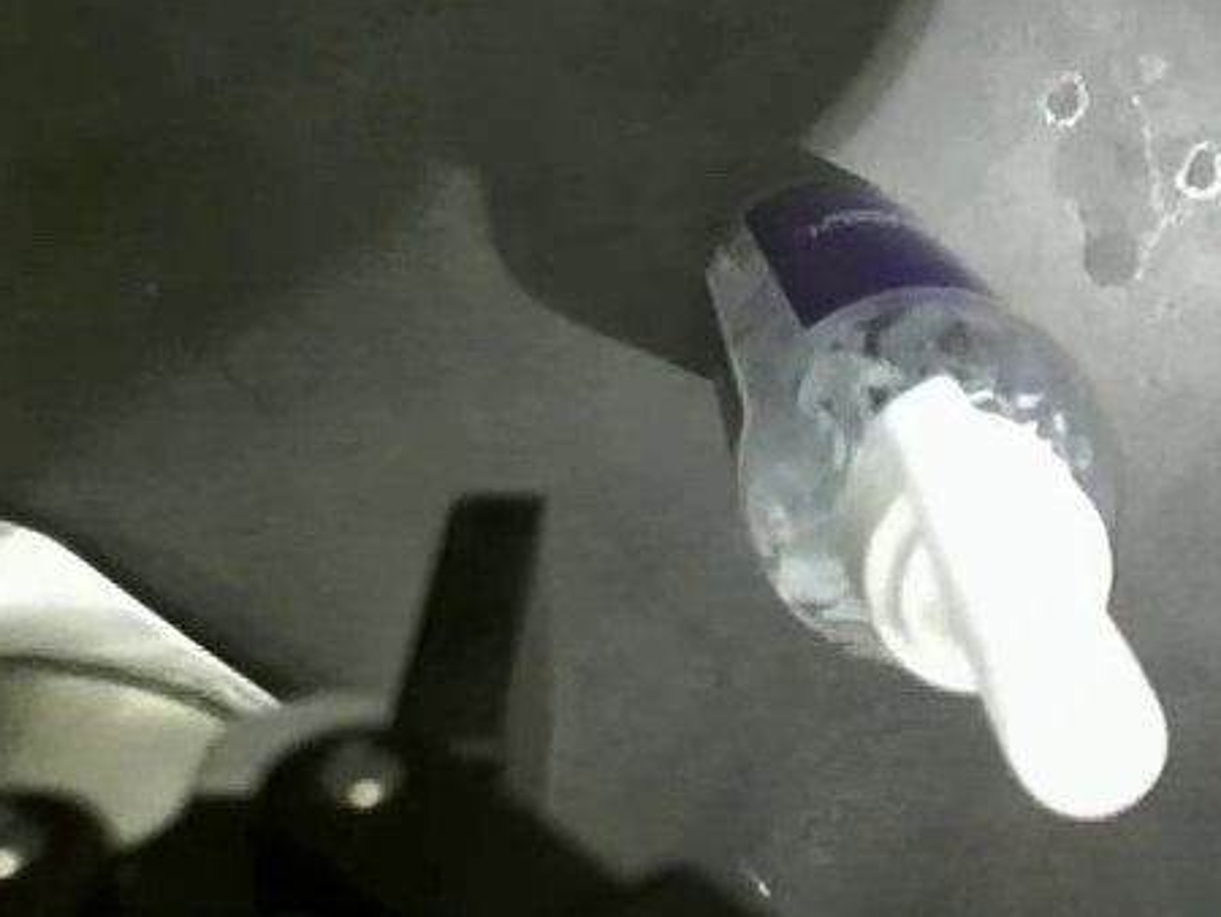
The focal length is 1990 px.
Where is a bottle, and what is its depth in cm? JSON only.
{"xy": [926, 476], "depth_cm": 20.9}
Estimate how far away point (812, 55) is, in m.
0.377
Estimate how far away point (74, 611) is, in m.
0.381
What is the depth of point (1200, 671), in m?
0.406
